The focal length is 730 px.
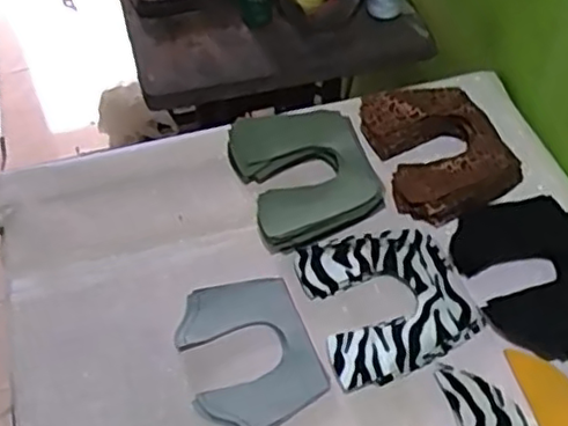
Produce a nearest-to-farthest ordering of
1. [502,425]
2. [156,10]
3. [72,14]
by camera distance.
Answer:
[502,425], [156,10], [72,14]

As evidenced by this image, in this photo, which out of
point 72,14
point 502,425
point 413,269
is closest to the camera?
point 502,425

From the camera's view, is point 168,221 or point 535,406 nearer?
point 535,406

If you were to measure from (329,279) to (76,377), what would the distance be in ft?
0.826

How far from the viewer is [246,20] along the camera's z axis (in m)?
0.985

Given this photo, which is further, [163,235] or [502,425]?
[163,235]

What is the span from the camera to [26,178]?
0.790 m

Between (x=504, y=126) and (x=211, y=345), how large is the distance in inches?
17.35

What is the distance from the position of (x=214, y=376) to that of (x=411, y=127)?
1.189 ft

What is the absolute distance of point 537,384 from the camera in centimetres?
64.5

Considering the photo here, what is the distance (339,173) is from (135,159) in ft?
0.748

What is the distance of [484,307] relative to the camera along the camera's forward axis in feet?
2.252

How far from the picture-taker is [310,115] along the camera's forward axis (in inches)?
32.54

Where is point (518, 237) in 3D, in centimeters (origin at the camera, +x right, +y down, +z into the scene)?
(23.5, 2.5, 73.6)

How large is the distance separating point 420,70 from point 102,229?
1.552 feet

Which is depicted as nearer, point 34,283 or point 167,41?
point 34,283

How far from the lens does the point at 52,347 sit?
2.259 ft

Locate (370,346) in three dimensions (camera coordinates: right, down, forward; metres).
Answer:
(0.078, 0.120, 0.656)

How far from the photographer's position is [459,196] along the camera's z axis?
77.0cm

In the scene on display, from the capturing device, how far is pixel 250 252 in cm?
74.6

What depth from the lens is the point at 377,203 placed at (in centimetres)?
76.3

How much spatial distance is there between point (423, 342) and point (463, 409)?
6.8 centimetres

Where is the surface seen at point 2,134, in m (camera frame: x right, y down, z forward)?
(-0.737, -0.205, 1.896)
